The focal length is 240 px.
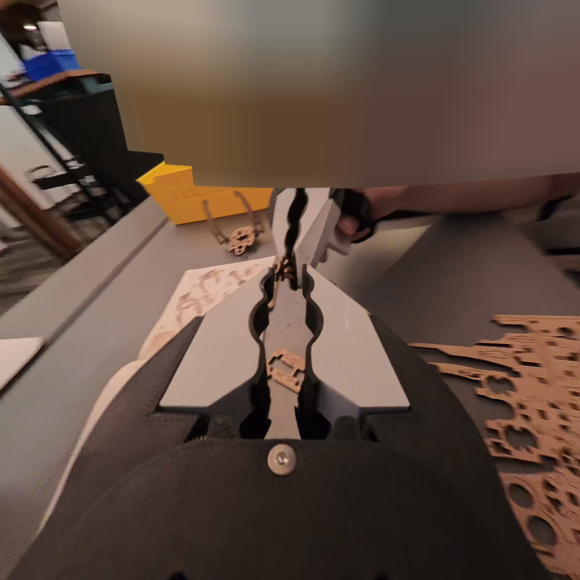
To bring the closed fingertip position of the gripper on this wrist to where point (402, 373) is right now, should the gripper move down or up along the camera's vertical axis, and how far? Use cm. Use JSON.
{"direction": "down", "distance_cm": 3.9}

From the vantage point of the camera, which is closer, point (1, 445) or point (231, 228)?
point (1, 445)

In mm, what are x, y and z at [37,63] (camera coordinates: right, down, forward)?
(-1596, -1433, 1538)

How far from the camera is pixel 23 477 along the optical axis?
19.9 centimetres

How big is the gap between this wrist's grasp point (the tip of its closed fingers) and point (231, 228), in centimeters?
33.1

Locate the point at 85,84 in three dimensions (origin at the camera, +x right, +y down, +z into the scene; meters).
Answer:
(-1.424, -1.432, 1.698)

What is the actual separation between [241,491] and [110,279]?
1.565 feet

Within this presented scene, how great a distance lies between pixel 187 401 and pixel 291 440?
0.030m

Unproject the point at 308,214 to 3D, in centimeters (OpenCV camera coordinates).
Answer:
(1.4, -5.5, 17.7)

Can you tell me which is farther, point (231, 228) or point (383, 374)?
point (231, 228)

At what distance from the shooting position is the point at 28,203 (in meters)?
2.065

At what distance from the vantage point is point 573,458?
136 millimetres

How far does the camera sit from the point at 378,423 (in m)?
0.060

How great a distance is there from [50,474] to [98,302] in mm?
235

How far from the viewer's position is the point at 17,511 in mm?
181

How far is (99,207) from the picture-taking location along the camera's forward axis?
167.8 cm

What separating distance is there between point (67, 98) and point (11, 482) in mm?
1027

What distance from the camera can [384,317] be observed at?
9.21 inches

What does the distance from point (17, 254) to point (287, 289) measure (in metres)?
4.114

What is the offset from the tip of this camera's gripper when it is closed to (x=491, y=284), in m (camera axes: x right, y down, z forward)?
(0.194, 0.009, 0.081)

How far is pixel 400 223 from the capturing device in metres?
0.339

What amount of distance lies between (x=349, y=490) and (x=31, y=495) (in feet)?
0.919

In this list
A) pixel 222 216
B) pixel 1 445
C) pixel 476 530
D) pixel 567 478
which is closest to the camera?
pixel 476 530

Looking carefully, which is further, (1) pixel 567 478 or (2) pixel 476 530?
(1) pixel 567 478

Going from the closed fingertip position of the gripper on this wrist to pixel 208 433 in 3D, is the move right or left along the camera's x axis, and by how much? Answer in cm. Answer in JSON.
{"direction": "left", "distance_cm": 1.9}

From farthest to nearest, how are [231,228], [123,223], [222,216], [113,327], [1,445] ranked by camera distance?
[123,223], [222,216], [231,228], [113,327], [1,445]

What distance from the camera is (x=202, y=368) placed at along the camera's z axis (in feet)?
0.242
